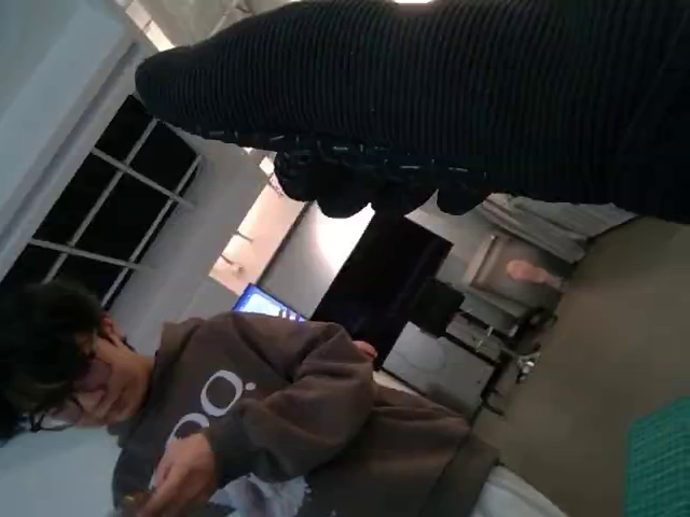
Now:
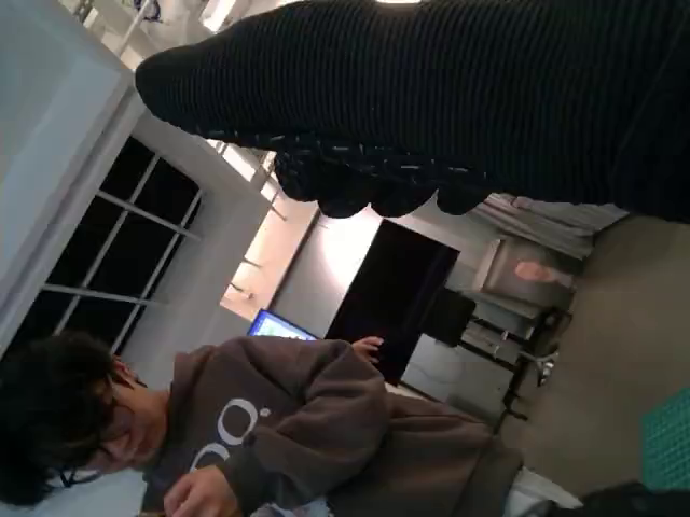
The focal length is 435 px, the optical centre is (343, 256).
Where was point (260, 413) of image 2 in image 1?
[245, 386]
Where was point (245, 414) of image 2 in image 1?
[230, 386]
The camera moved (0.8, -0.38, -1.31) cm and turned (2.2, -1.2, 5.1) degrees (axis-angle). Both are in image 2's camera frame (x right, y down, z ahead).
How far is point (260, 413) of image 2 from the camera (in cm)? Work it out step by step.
Same point in image 1: (245, 386)
Lens distortion: small
Corrected for the turn = (245, 386) rotated by (-2.2, 1.2, -5.1) degrees = (266, 412)
Disparity in x = 266 − 260 = 6 px, too small to triangulate
Depth ≈ 69.4 cm
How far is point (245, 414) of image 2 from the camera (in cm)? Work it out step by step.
Same point in image 1: (230, 386)
Lens distortion: small
Corrected for the turn = (230, 386) rotated by (-2.2, 1.2, -5.1) degrees = (251, 413)
Disparity in x = 251 − 245 = 6 px, too small to triangulate
Depth ≈ 69.9 cm
